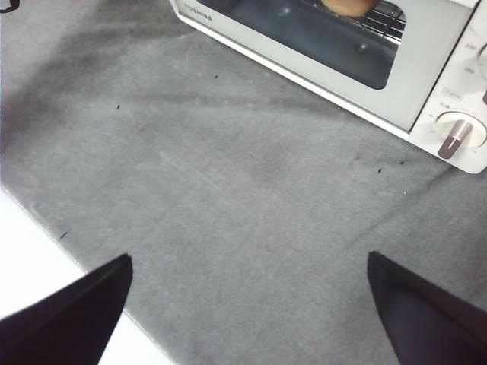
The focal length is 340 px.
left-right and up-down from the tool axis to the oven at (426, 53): Right by 11.5cm and up by 6.9cm.
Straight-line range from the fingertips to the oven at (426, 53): 19.2cm.
